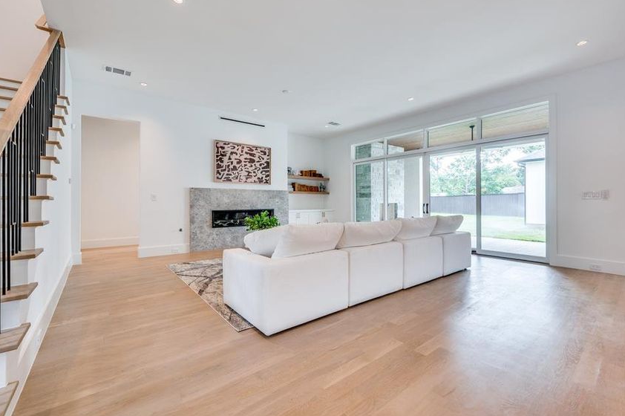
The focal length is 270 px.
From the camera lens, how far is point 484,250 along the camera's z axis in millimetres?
5320

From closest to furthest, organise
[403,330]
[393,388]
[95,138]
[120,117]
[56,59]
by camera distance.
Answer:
1. [393,388]
2. [403,330]
3. [56,59]
4. [120,117]
5. [95,138]

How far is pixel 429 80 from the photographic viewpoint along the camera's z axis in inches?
175

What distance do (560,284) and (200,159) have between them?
20.7 feet

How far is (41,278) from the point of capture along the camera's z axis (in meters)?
2.11

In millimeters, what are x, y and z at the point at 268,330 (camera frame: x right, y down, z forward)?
(-337, 927, 2071)

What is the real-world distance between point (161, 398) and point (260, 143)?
583 centimetres

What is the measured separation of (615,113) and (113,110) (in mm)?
7922

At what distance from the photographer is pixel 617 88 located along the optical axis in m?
3.89

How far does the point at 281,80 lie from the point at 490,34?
2887 mm

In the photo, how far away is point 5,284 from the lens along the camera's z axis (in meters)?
1.45

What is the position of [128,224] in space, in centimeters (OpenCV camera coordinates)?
(-433, 39, 633)

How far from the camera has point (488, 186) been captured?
5212 mm

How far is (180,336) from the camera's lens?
2.13 m

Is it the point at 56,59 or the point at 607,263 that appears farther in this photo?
the point at 607,263

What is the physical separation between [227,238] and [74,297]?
3.14m

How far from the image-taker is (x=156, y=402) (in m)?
1.43

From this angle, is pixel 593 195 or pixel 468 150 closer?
pixel 593 195

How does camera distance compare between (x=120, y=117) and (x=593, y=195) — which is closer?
(x=593, y=195)

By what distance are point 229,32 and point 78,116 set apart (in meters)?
3.28

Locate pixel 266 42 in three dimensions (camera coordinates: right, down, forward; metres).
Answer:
(-0.57, -2.06, 3.37)

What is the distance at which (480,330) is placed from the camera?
2244mm

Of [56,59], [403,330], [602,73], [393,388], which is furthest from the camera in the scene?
[602,73]
